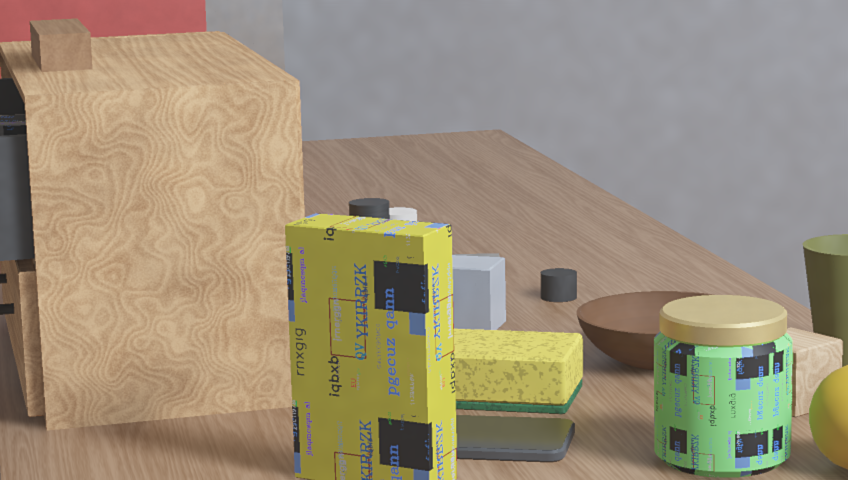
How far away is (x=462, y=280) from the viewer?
5.376 ft

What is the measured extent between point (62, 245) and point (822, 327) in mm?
561

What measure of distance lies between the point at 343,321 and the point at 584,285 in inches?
22.42

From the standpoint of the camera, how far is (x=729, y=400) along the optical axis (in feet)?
4.167

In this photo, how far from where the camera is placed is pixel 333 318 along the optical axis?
50.01 inches

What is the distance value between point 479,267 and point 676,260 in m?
0.317

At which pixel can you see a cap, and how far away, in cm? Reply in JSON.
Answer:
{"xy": [558, 285], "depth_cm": 174.2}

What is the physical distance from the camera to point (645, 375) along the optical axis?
1.519m

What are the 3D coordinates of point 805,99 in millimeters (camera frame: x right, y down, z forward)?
(884, -325, 4753)

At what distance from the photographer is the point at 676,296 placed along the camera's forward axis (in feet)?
5.282

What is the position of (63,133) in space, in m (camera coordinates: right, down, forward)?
(-0.243, -0.072, 1.384)

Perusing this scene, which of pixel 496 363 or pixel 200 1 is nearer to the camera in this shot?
pixel 496 363

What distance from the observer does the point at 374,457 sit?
1277 mm

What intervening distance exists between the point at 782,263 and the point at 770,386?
3.628 metres

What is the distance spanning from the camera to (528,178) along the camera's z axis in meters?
2.319

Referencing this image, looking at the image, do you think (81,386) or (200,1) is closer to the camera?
(81,386)

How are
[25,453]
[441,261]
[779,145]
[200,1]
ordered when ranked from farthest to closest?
[779,145], [200,1], [25,453], [441,261]

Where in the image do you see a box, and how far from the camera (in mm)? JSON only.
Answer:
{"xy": [371, 348], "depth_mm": 1262}

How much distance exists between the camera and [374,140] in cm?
260.7
